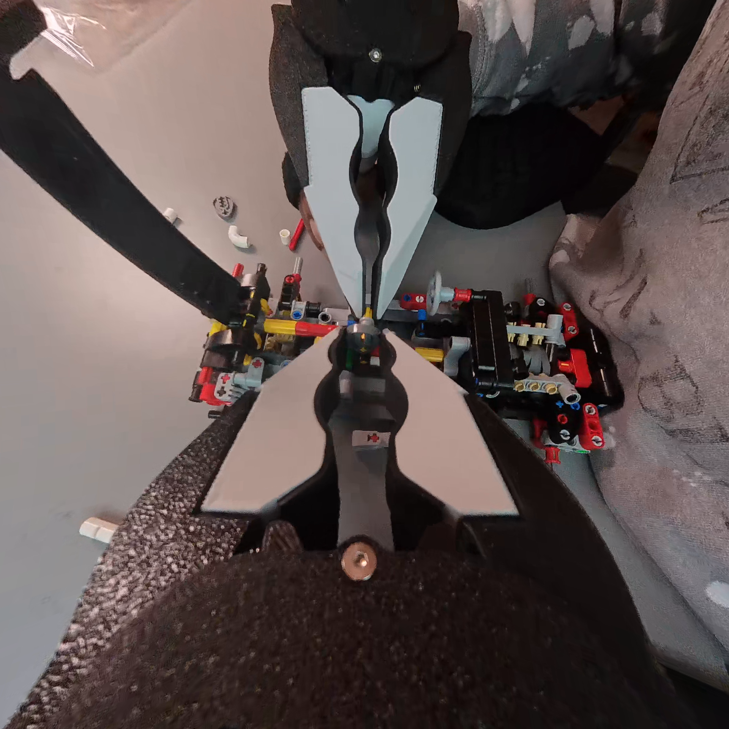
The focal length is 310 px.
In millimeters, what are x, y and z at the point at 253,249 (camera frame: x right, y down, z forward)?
(-83, -86, 228)

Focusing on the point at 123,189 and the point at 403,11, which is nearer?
the point at 123,189

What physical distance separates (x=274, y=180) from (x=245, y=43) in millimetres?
225

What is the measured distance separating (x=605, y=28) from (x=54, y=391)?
447 millimetres

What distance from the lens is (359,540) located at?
0.15 metres

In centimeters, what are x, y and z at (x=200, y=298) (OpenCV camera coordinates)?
(-6.7, -2.7, 12.5)

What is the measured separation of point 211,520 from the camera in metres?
0.06

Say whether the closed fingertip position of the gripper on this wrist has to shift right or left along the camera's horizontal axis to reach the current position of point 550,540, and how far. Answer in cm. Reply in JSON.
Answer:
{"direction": "right", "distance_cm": 3.6}

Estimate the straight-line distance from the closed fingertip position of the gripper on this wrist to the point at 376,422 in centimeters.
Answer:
5.6

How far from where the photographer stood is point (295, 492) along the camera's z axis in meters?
0.07

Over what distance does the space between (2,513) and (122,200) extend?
6.94 inches

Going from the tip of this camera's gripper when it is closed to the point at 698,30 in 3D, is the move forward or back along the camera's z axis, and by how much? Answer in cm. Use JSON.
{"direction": "forward", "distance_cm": 4.5}

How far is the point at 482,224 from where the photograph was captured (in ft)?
0.79

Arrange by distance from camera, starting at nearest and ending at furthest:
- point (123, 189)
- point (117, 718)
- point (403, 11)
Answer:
point (117, 718) → point (123, 189) → point (403, 11)

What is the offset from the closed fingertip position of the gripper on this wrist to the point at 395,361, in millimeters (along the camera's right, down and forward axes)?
(11, 13, -41)

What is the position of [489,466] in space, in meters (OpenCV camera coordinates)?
(0.030, 0.024, 0.073)

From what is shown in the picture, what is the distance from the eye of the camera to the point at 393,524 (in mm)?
157

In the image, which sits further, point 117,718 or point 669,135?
point 669,135

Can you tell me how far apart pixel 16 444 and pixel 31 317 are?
3.29 inches

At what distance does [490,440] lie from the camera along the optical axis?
8.0 cm

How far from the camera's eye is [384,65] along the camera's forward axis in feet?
0.44

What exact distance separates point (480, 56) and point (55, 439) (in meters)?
0.37

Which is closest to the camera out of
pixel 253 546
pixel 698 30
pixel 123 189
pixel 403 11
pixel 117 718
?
pixel 117 718

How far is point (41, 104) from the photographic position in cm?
7.2

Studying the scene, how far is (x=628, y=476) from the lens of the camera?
15.2 cm

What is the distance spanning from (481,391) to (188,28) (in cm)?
51.1

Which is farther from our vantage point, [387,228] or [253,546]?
[387,228]
